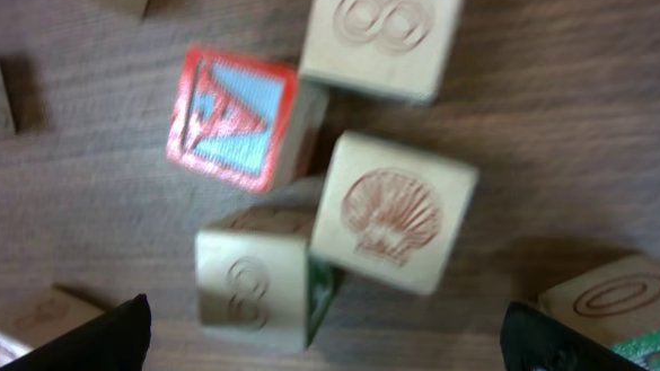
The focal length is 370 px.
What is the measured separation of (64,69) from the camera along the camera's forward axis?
0.134 metres

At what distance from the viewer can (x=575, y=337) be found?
0.235ft

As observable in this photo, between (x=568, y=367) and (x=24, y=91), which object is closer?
(x=568, y=367)

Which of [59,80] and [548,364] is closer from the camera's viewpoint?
[548,364]

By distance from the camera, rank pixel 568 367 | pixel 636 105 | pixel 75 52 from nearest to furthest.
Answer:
pixel 568 367 → pixel 636 105 → pixel 75 52

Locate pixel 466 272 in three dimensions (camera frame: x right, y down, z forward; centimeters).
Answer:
(4.1, 2.6, 11.0)

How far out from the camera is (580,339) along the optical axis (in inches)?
2.81

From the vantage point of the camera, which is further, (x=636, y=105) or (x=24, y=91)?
(x=24, y=91)

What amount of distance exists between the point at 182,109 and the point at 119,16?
65mm

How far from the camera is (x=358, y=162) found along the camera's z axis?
0.270 ft

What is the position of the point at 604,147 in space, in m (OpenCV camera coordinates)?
(0.073, -0.010, 0.097)

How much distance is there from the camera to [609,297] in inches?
3.51

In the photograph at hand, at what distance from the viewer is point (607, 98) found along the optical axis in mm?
95

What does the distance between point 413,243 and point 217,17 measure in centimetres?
9.4

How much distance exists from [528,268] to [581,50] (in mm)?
61

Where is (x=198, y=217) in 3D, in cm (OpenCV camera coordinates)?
(-4.7, 1.1, 12.9)

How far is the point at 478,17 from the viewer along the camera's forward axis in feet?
0.326

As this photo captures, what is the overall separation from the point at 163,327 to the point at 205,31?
110mm

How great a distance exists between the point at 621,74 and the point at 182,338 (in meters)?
0.164

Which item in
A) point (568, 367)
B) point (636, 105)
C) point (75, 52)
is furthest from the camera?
point (75, 52)

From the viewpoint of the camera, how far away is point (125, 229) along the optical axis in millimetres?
138

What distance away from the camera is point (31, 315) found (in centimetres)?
13.3

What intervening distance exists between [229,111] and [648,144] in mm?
107
